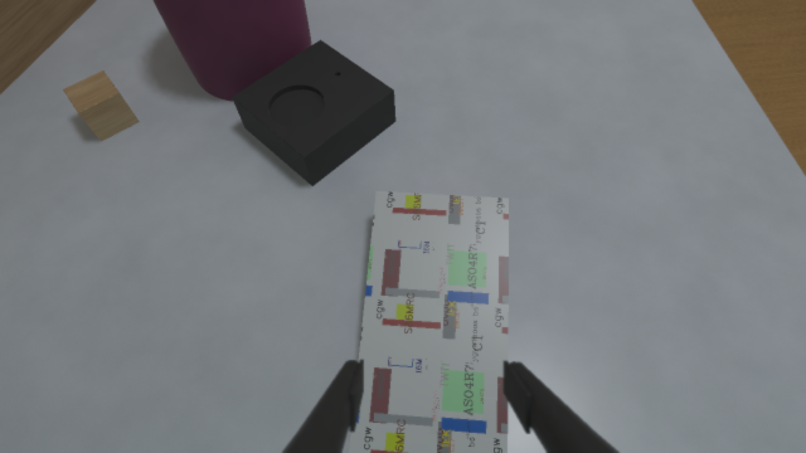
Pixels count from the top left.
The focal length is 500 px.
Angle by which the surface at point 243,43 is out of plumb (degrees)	1
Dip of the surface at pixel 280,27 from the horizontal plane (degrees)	89
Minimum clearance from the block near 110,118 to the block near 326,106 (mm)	86
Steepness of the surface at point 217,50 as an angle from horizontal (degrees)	89
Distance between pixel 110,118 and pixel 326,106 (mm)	171
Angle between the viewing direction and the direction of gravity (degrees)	31
